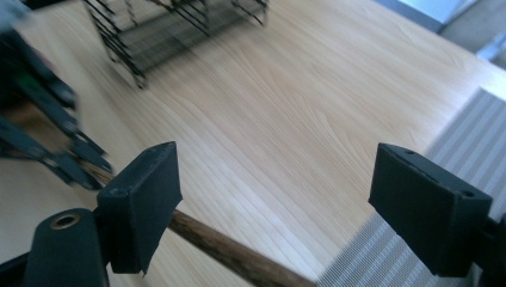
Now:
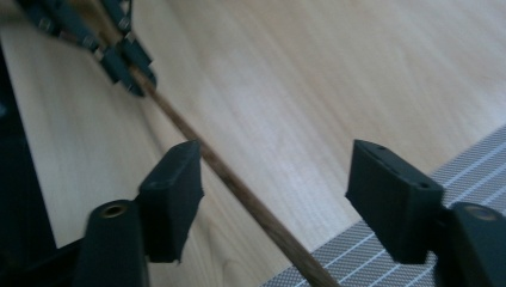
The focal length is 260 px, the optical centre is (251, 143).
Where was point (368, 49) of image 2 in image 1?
[295, 117]
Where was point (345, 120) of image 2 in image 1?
[287, 185]
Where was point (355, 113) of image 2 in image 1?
[294, 177]
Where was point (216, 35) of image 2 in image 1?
[159, 127]
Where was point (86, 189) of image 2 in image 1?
out of view
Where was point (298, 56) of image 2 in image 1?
[237, 134]
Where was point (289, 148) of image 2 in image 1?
[241, 224]
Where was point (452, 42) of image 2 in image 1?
[361, 100]
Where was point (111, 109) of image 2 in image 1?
hidden
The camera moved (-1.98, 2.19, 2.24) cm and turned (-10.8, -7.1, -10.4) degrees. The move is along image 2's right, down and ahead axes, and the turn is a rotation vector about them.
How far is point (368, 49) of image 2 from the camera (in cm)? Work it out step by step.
In image 1: (295, 117)
Lens distortion: small
With the camera's turn undone = (295, 117) rotated by (10.8, 7.1, 10.4) degrees = (340, 77)
Parallax in x = 340 - 368 = -28 px
Pixels from centre = 340 - 251 = 89 px
Depth = (focal length * move right - pixels from centre * move ahead) / parallax = (260 * (-1.98) - 89 * 2.24) / (-28) = (-514.8 - 199.36) / (-28) = -714.16 / (-28) = 25.5 cm
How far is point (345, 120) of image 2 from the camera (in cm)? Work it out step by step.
In image 1: (287, 185)
Lens distortion: small
With the camera's turn undone = (287, 185) rotated by (10.8, 7.1, 10.4) degrees = (316, 145)
Parallax in x = 316 - 345 = -29 px
Pixels from centre = 316 - 251 = 65 px
Depth = (focal length * move right - pixels from centre * move ahead) / parallax = (260 * (-1.98) - 65 * 2.24) / (-29) = (-514.8 - 145.6) / (-29) = -660.4 / (-29) = 22.8 cm
